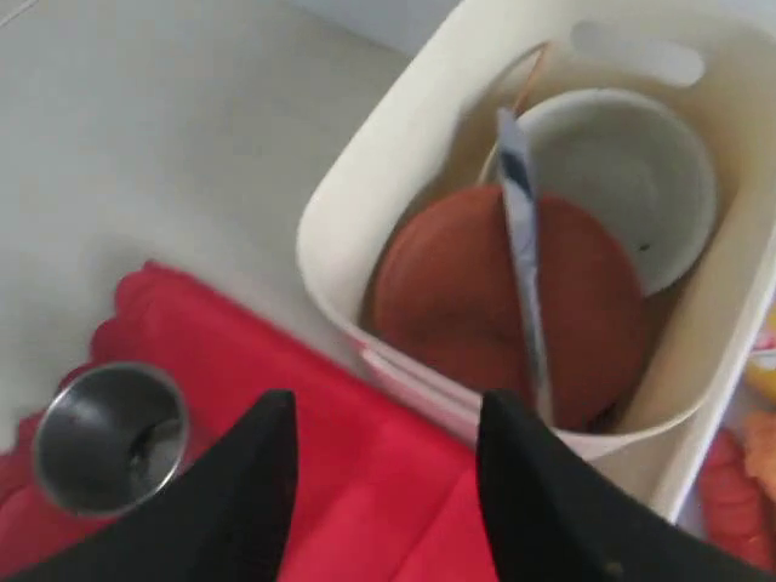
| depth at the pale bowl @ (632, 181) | 0.371 m. |
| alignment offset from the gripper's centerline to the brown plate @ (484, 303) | Right: 0.059 m / down: 0.068 m. |
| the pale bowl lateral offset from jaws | Right: 0.154 m. |
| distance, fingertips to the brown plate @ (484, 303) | 0.236 m. |
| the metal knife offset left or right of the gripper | Right: 0.079 m. |
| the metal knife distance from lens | 0.332 m. |
